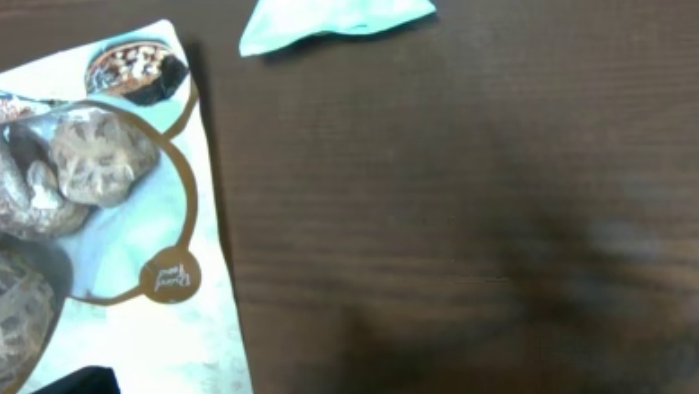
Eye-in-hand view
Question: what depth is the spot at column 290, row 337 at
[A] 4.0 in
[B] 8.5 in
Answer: [B]

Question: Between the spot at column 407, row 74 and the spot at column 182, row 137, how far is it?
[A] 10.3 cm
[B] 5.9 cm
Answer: [A]

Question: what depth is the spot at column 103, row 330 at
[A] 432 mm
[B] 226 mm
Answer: [B]

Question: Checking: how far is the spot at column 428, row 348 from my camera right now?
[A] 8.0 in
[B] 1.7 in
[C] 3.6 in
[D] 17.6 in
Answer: [A]

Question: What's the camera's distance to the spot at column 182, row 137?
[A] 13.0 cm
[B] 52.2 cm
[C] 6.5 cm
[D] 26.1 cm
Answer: [D]

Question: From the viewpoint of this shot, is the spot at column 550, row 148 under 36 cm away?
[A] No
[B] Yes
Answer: [B]

